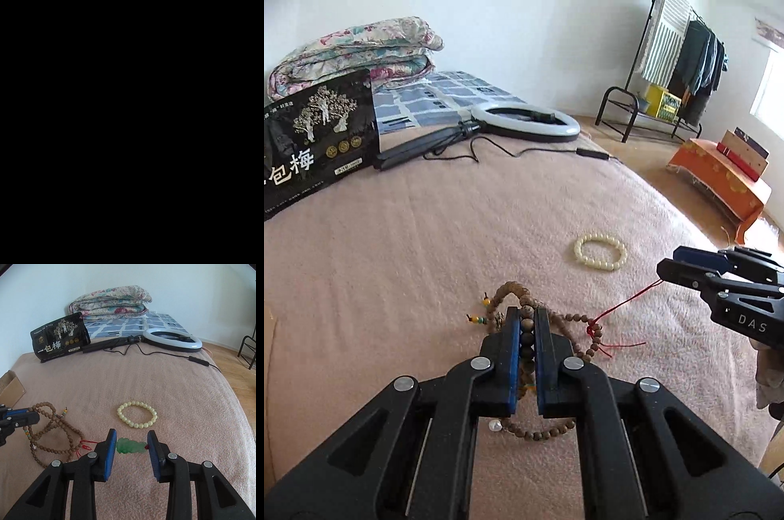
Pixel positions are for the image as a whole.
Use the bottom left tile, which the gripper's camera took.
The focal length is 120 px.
### Which has the larger distance to the camera, the folded quilt at (110, 301) or the green jade pendant at (131, 445)?
The folded quilt sits farther back.

### Which has the larger distance to the camera, the black snack bag at (60, 338) or pixel (85, 443)?
The black snack bag at (60, 338) sits farther back.

### Which has the larger distance to the camera, pixel (231, 381) or pixel (104, 486)?
Pixel (231, 381) sits farther back.

### Which has the larger distance to the camera, pixel (227, 348) or pixel (196, 403)?
Pixel (227, 348) sits farther back.

